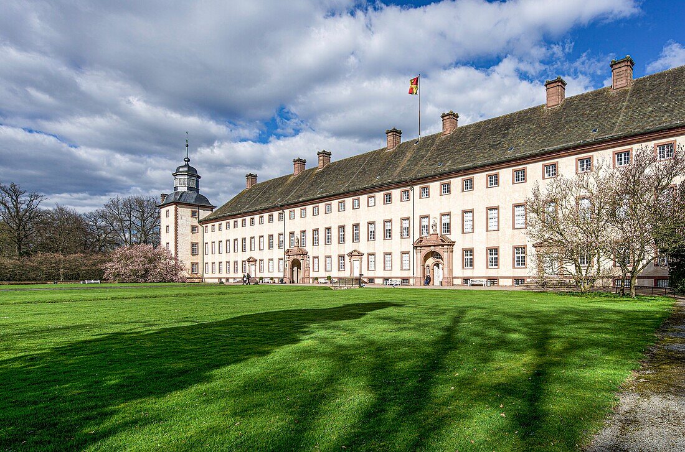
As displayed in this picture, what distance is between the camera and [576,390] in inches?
226

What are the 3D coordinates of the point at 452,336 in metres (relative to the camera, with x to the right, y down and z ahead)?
(2.42, 2.42, 9.60)

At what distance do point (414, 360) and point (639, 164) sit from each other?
20198mm

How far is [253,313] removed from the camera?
14719 mm

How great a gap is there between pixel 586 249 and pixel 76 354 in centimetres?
2347

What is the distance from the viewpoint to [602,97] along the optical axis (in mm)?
32344

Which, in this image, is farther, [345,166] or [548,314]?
[345,166]

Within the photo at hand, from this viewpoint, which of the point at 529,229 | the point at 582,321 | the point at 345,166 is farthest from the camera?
the point at 345,166

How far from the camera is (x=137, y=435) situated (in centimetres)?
433

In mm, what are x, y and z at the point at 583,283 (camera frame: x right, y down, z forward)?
(13228, 3149, 24000)

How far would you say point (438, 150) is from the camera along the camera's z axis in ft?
134

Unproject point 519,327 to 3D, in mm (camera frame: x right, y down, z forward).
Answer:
(4409, 2526, 10867)

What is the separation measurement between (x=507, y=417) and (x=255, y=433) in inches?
109

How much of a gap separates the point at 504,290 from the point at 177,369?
2522 centimetres

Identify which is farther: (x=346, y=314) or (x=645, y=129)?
(x=645, y=129)

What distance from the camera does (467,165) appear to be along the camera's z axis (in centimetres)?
3569

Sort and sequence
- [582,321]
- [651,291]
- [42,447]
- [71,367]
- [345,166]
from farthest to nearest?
[345,166] → [651,291] → [582,321] → [71,367] → [42,447]

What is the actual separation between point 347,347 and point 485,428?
409cm

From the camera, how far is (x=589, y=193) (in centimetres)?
2403

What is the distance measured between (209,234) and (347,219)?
30.4 meters

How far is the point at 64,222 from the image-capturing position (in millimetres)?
65875

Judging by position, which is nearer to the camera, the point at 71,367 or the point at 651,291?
the point at 71,367

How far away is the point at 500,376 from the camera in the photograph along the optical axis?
6395 mm
